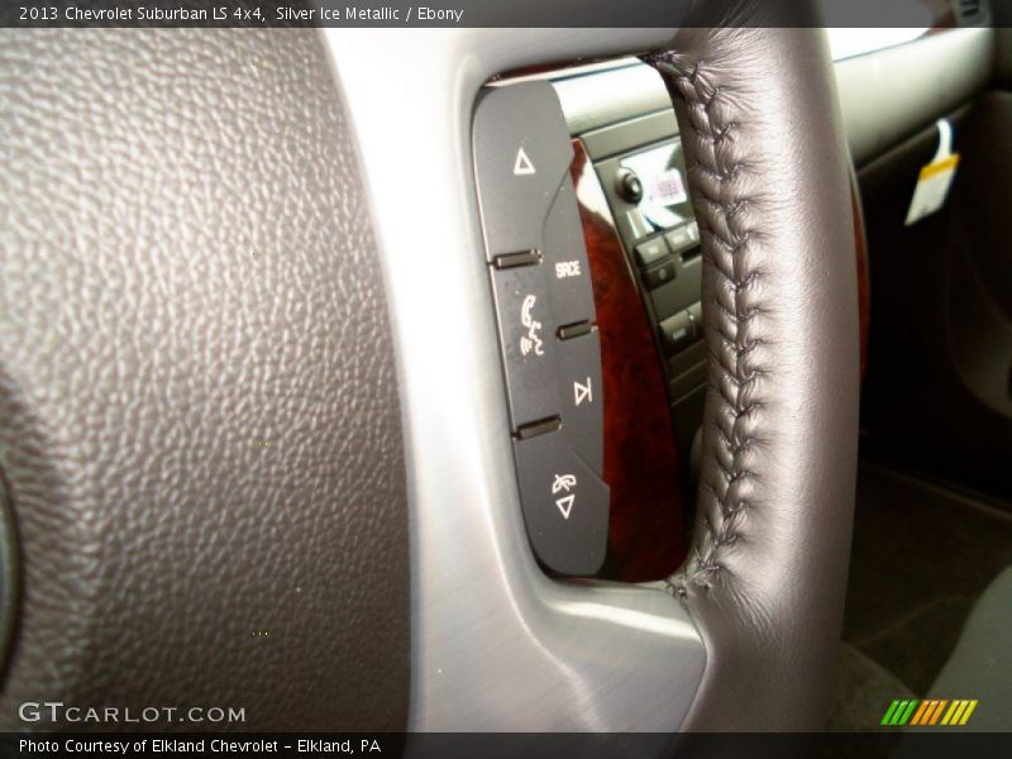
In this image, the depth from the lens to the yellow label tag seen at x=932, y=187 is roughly 89.4 centimeters.
